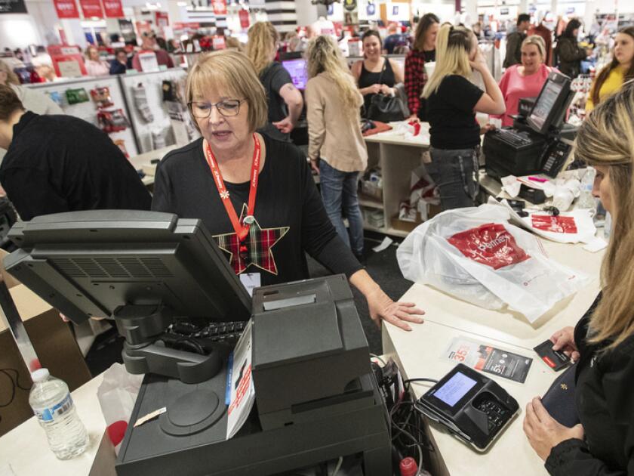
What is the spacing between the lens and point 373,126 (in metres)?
3.65

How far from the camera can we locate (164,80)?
4114mm

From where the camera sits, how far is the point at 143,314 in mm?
845

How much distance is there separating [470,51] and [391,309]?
171 centimetres

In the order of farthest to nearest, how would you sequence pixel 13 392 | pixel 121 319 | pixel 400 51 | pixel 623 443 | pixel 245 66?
pixel 400 51 > pixel 13 392 > pixel 245 66 > pixel 121 319 > pixel 623 443

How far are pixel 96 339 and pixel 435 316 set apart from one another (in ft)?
7.33

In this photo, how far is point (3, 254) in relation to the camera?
2.14 m

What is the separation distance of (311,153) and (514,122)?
50.8 inches

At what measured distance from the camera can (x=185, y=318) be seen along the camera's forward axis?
3.11 feet

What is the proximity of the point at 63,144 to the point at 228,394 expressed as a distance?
56.3 inches

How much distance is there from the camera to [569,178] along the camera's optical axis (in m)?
2.38

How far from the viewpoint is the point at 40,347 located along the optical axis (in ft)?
6.08

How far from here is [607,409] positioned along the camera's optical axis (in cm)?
70

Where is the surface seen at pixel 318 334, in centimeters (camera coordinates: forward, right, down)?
(68, 0, 14)

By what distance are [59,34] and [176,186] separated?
1446 centimetres

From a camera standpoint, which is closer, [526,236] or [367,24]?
[526,236]

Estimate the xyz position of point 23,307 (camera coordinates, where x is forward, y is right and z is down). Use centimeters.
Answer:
(183, -108, 25)

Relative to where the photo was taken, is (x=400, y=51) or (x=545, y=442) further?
(x=400, y=51)

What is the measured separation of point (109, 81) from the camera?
148 inches

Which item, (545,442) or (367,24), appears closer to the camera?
(545,442)

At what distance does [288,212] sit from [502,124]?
2.83 m

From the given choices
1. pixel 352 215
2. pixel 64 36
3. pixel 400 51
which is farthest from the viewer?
pixel 64 36

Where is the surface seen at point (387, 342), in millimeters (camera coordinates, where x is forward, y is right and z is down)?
(1519, 236, 346)
